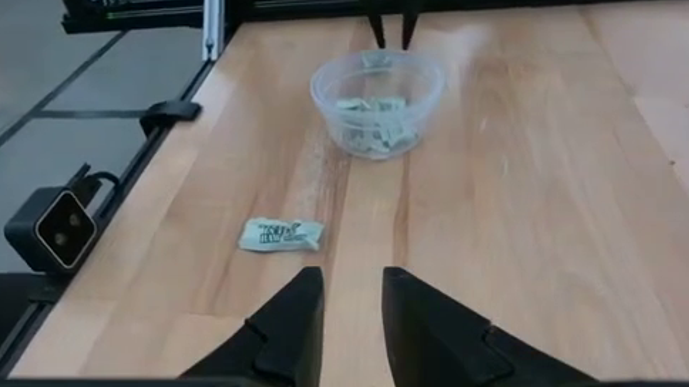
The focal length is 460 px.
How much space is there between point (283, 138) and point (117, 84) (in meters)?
2.433

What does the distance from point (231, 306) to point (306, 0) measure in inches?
18.68

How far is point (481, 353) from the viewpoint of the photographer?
6.6 centimetres

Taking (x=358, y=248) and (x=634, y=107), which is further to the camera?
(x=634, y=107)

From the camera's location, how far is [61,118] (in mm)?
2233

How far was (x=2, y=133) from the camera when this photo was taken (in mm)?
2194

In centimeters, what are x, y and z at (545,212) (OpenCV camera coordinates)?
(13.7, 1.3, 32.4)

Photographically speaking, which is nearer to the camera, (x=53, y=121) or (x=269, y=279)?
(x=269, y=279)

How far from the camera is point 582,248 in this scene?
30.0 centimetres

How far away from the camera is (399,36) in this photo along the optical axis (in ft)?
1.787

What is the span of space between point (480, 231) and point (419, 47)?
28.5 cm

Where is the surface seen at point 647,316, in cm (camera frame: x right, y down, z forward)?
(16.5, 6.8, 26.2)

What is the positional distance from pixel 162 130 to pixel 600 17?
19.47 inches

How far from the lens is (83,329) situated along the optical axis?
27.5 cm

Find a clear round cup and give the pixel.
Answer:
(376, 103)

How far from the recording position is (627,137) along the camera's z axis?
0.380 m

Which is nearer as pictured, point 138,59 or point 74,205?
point 74,205

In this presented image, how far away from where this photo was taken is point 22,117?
90.08 inches
